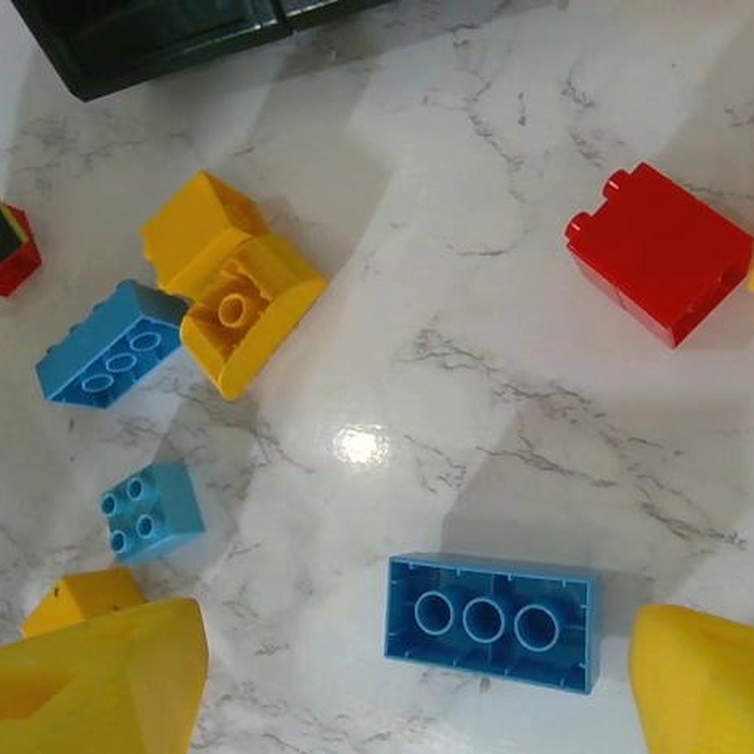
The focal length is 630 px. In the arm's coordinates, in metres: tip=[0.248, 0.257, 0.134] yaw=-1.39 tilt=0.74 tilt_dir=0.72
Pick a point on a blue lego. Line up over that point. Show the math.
Blue lego: at (508, 619)
Spot straight below the gripper: (567, 573)
Offset right in the image ≈ -0.018 m
Offset up in the image ≈ -0.014 m
Image right, in the arm's axes = (cos(yaw), sin(yaw)) = (cos(-1.39), sin(-1.39)) = (0.180, -0.984)
Image up, in the arm's axes = (-sin(yaw), cos(yaw)) = (0.984, 0.180)
Move = offset right * image right + offset up * image up = -0.018 * (0.180, -0.984) + (-0.014) * (0.984, 0.180) = (-0.017, 0.015) m
Goal = tip + move = (0.248, 0.257) + (-0.017, 0.015) = (0.231, 0.272) m
Length of the move = sqrt((-0.017)^2 + 0.015^2) = 0.023 m
Lined up before the move (within 0.02 m)? 0.023 >= 0.02, so no
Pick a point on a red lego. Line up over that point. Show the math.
Red lego: at (659, 249)
Spot straight below the gripper: (567, 573)
Offset right in the image ≈ 0.031 m
Offset up in the image ≈ 0.088 m
Image right, in the arm's axes = (cos(yaw), sin(yaw)) = (cos(-1.39), sin(-1.39)) = (0.180, -0.984)
Image up, in the arm's axes = (-sin(yaw), cos(yaw)) = (0.984, 0.180)
Move = offset right * image right + offset up * image up = 0.031 * (0.180, -0.984) + 0.088 * (0.984, 0.180) = (0.092, -0.015) m
Goal = tip + move = (0.248, 0.257) + (0.092, -0.015) = (0.340, 0.242) m
Length of the move = sqrt(0.092^2 + (-0.015)^2) = 0.093 m
Lined up before the move (within 0.02 m)? 0.093 >= 0.02, so no
